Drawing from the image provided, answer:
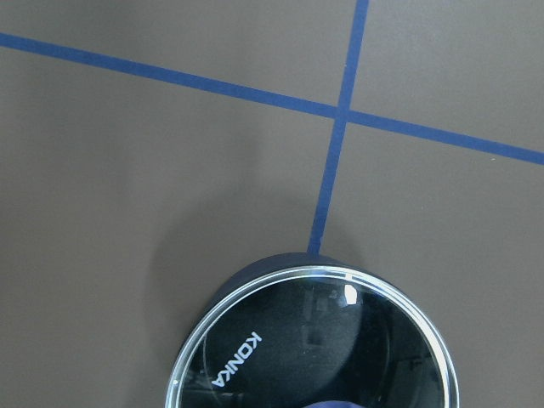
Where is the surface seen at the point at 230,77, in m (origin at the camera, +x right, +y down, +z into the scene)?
(-0.033, -0.102, 0.314)

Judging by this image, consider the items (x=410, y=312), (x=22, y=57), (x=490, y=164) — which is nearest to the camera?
(x=410, y=312)

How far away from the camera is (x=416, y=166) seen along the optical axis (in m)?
0.33

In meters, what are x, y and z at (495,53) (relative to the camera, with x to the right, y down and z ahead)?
(0.186, -0.127, 0.327)

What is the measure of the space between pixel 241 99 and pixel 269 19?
68 millimetres

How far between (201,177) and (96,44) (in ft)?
0.43

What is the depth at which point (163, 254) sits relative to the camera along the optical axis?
31.4 centimetres

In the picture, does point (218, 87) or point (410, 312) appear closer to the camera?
point (410, 312)

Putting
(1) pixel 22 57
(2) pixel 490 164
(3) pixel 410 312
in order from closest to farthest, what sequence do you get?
(3) pixel 410 312
(1) pixel 22 57
(2) pixel 490 164

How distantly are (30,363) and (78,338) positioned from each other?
0.04 meters

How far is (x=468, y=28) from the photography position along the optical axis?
0.33m

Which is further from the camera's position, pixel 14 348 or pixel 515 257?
pixel 515 257

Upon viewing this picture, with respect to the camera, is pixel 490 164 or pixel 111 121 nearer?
pixel 111 121

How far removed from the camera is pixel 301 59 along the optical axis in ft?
1.04

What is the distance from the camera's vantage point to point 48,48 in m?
0.30

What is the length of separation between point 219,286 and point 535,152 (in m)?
0.29

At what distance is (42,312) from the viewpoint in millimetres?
309

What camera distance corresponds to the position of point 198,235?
0.32 m

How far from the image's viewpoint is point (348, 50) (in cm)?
31.9

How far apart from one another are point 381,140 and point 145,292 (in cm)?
22.6

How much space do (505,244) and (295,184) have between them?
0.18m

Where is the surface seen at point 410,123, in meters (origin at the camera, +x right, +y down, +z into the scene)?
(0.113, -0.067, 0.324)

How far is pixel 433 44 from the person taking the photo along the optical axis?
324 millimetres
